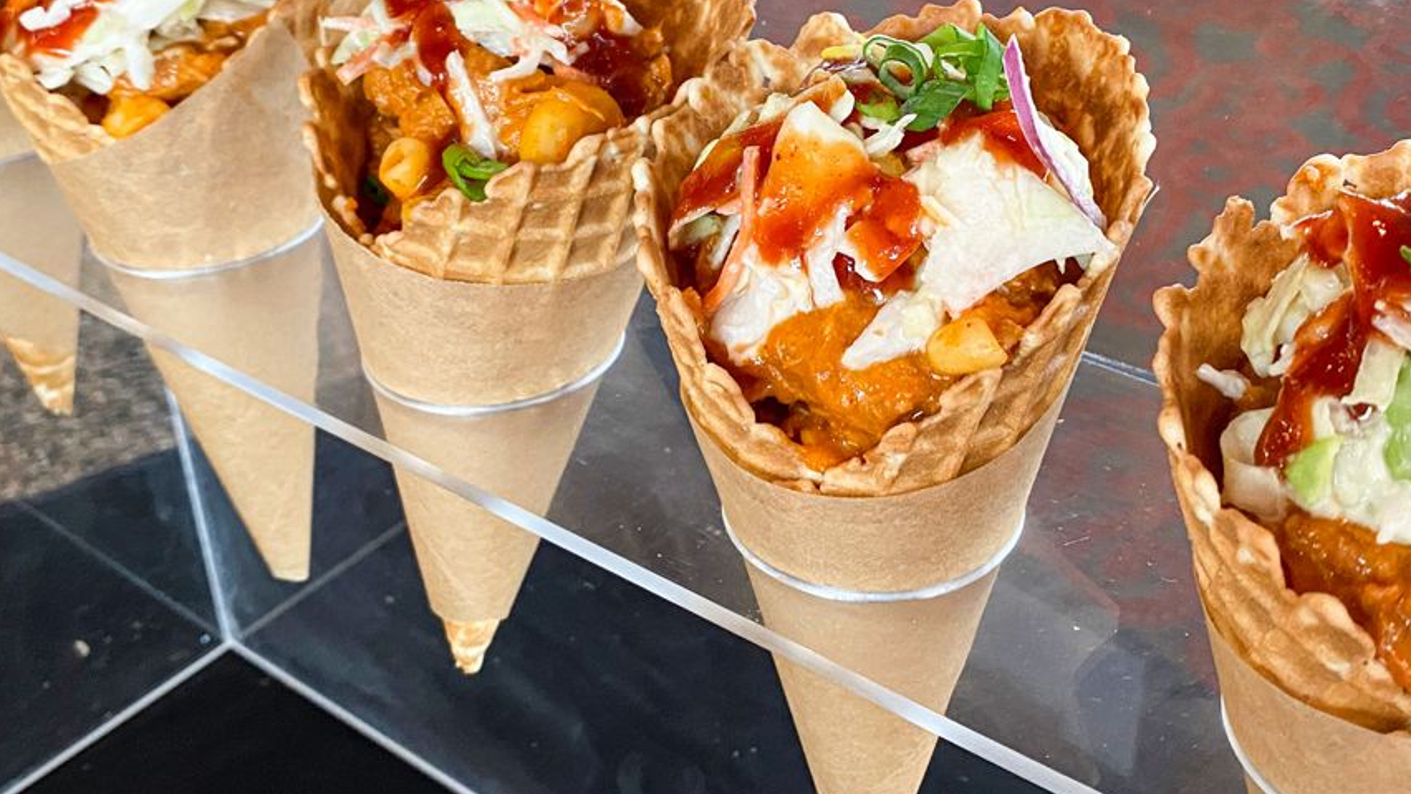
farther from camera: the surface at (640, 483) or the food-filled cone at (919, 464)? It's the surface at (640, 483).
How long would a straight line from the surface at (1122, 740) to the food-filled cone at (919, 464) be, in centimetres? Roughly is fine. Looks like 6 centimetres.
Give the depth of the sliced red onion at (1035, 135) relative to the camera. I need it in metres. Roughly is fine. 0.39 metres, roughly.
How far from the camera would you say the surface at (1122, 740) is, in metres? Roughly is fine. The camera is 0.40 metres from the surface at (1122, 740).
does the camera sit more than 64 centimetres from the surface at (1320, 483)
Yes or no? No.
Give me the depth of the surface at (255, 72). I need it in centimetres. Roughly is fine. It's 50 centimetres away.
